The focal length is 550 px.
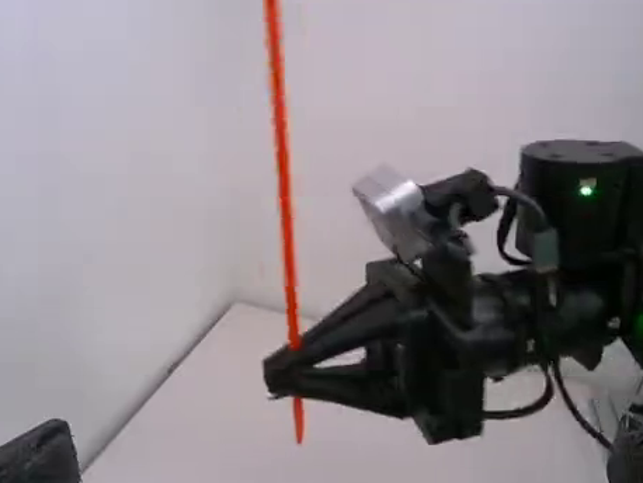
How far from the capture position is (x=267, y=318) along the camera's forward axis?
106.4 centimetres

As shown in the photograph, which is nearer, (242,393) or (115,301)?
(115,301)

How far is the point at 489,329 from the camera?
271mm

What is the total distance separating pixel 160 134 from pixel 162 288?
0.23 m

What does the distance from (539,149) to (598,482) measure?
2.143ft

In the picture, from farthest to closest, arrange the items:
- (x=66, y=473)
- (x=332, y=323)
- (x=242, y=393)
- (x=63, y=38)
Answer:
(x=242, y=393) > (x=63, y=38) > (x=332, y=323) > (x=66, y=473)

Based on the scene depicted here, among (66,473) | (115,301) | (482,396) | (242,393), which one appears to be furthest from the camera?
(242,393)

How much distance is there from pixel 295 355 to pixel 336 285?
76.4 centimetres

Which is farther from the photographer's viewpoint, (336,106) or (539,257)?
(336,106)

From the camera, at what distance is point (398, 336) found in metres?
0.27

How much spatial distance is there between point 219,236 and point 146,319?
24.2 cm

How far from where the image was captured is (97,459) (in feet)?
2.28

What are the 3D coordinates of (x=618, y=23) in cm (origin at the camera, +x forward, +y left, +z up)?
(77.0, -42.8, 31.5)

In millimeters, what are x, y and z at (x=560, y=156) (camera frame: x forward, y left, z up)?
(286, -127, 45)

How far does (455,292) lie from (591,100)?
2.263ft

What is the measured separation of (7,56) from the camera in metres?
0.48

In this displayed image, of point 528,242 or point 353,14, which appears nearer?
point 528,242

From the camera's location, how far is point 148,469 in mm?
691

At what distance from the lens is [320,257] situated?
102.9 cm

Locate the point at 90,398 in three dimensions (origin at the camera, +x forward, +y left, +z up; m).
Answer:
(0.686, 0.286, -0.195)

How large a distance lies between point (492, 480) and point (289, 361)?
58.3 cm

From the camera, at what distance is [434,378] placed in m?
0.27

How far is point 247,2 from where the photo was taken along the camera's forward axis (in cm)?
90.3
